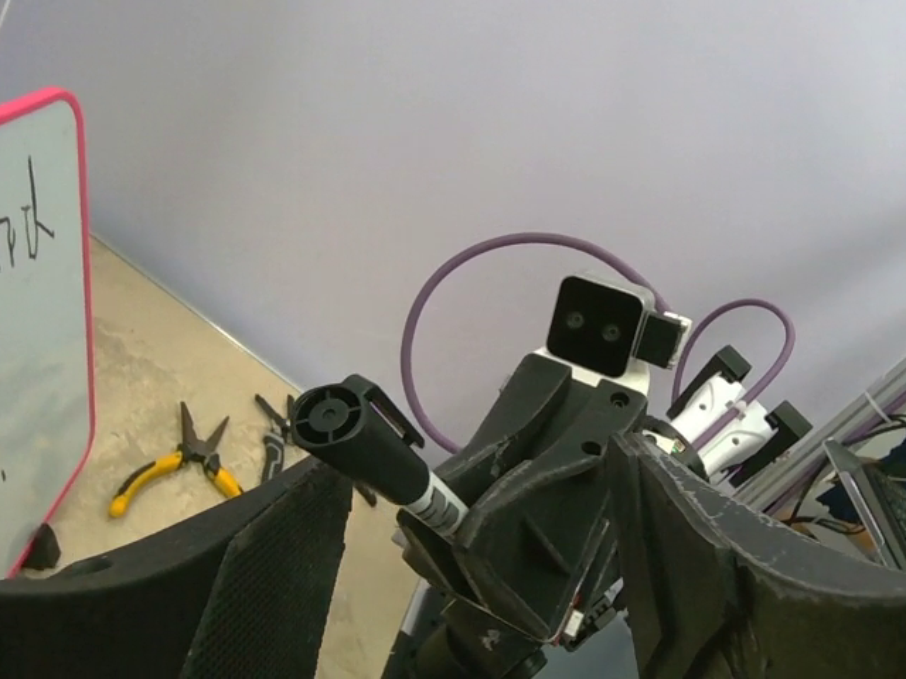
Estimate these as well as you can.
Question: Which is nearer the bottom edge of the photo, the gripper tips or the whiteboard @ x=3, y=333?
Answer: the gripper tips

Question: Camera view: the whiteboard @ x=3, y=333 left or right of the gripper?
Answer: left

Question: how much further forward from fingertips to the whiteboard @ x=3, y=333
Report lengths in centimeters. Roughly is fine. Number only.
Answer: 13

